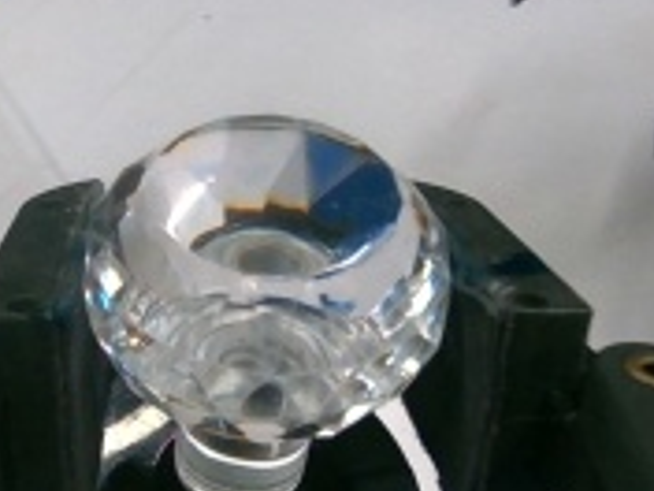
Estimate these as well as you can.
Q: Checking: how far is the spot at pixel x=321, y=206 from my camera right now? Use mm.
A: 87 mm
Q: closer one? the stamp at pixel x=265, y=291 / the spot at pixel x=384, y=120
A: the stamp at pixel x=265, y=291
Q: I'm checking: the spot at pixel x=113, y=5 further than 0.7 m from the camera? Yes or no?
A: no
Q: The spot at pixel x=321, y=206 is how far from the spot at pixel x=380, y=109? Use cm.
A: 32.0 cm
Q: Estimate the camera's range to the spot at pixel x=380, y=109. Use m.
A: 0.400 m
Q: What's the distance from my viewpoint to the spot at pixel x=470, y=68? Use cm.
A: 42.3 cm
